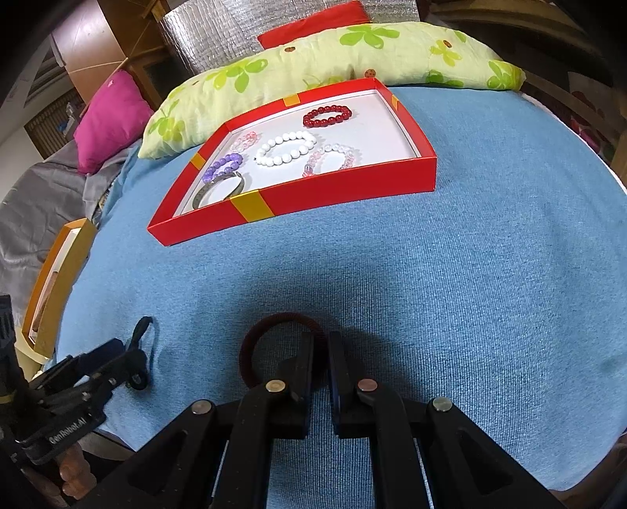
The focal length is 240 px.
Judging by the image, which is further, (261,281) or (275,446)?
(261,281)

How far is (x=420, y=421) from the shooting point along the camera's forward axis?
0.06 meters

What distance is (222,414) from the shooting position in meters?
0.07

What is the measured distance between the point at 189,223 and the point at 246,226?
5.7cm

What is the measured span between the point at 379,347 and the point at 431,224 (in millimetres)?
85

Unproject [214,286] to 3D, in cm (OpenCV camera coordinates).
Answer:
(-7.7, 0.7, 16.9)

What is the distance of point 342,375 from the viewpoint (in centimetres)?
8.3

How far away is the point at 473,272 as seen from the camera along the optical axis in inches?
4.59

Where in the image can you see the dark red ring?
[274,337]

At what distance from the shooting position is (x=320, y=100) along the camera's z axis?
306 mm

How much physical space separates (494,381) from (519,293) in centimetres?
5.2

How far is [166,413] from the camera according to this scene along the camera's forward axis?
0.13 metres

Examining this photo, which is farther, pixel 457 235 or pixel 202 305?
pixel 202 305

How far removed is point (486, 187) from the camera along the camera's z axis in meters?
0.14

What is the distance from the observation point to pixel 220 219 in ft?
0.61

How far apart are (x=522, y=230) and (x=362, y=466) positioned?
171 mm

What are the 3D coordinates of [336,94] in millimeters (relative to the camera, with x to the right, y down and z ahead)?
(29, -283, 298)

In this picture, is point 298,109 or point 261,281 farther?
point 298,109
